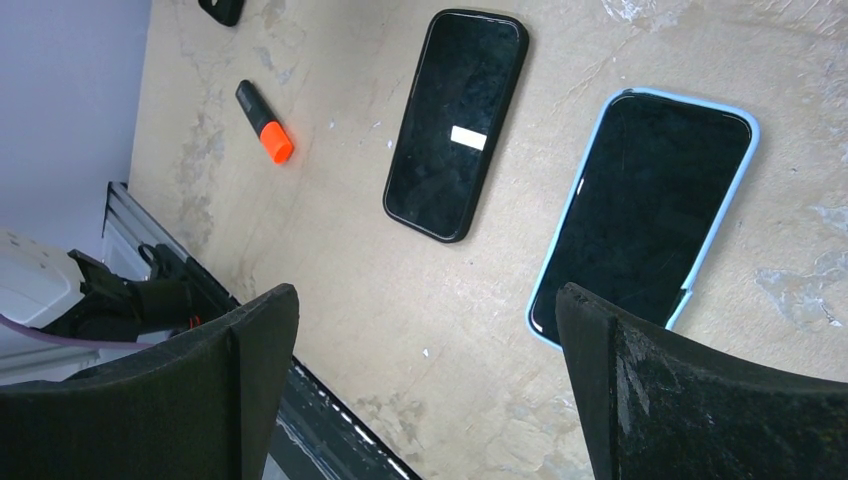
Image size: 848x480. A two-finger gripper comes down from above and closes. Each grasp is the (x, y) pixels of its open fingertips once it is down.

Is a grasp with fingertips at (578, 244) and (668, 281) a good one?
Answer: No

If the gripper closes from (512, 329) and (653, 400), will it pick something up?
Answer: No

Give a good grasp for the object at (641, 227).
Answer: [[556, 210], [718, 270]]

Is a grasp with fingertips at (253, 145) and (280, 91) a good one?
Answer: Yes

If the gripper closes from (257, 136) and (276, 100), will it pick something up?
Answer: Yes

